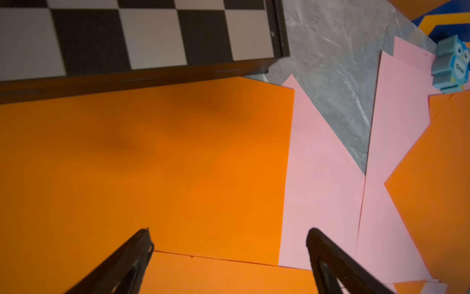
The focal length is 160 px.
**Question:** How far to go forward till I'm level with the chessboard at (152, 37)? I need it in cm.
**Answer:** 6.4 cm.

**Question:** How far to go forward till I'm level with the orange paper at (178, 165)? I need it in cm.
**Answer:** 6.4 cm.

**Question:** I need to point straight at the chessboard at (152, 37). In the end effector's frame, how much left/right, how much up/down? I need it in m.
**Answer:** Left: 0.051 m, up: 0.098 m.

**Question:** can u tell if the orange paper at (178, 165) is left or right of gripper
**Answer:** Left.

